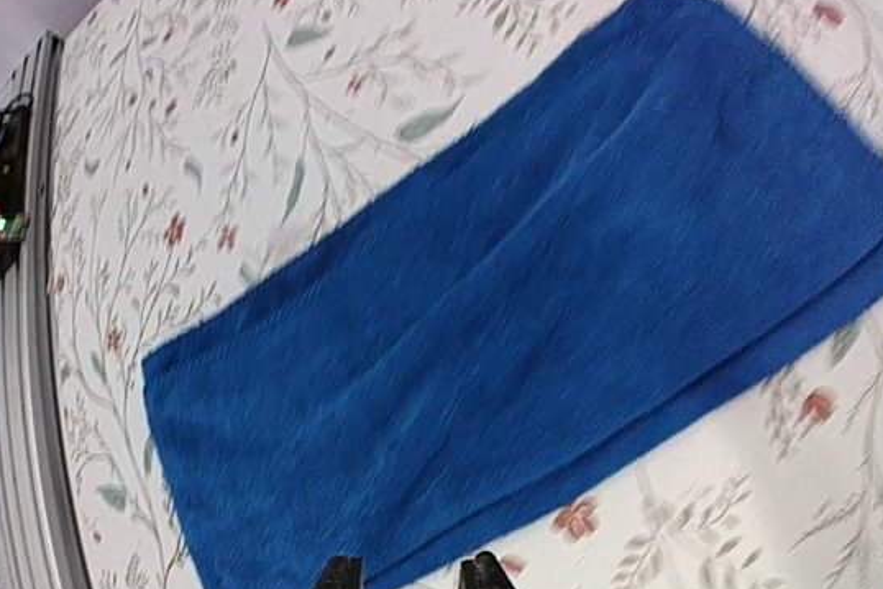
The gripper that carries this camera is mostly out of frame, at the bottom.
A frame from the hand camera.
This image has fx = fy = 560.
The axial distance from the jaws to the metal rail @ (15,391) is 225 mm.
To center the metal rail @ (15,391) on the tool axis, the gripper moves 297 mm to the left and 133 mm down.
